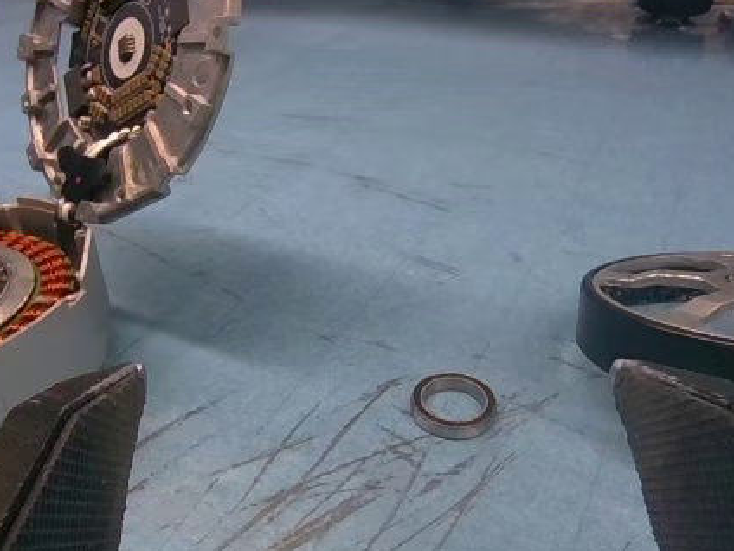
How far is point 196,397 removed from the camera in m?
0.17

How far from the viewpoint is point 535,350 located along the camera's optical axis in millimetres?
193

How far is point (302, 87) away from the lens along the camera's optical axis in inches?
15.73

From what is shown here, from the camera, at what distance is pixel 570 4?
57.3 centimetres

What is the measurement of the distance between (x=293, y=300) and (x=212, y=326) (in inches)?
1.07

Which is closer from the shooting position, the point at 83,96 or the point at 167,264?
the point at 83,96

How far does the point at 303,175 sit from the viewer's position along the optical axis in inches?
11.54

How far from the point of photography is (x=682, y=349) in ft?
0.48

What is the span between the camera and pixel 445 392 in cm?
17.8

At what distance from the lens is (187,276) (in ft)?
0.74

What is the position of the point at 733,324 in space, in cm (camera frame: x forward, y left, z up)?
(15.9, -8.1, -1.1)

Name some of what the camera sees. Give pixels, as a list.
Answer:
- small ring [454,404]

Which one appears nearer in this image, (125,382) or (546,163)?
(125,382)

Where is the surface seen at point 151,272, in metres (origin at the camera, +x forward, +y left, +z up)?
(0.227, 0.073, 0.001)

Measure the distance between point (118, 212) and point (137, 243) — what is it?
6.4cm

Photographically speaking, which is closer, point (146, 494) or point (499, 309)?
point (146, 494)

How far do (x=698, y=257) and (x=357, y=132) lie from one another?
7.02 inches
